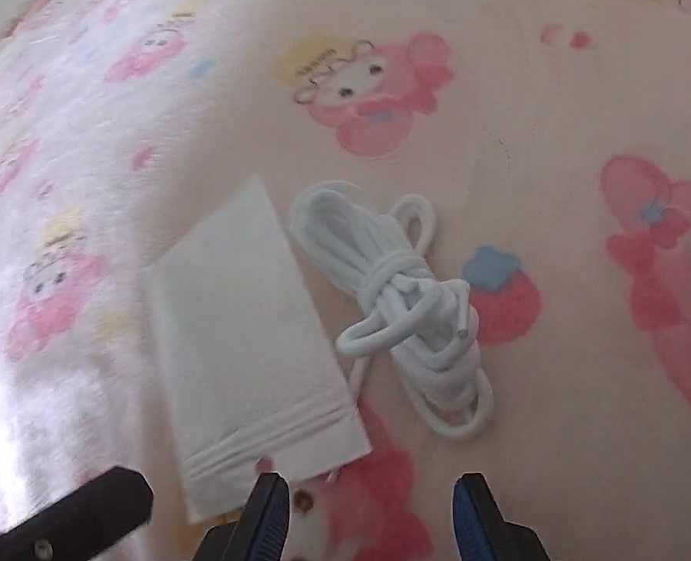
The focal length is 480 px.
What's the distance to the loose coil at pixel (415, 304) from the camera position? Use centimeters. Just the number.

12.3

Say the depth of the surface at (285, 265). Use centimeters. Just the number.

18.2

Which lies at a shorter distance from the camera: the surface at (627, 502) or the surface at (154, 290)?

surface at (627, 502)

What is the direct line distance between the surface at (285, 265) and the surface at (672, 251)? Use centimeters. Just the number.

13.9

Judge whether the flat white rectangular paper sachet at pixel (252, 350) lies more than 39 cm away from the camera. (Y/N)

N

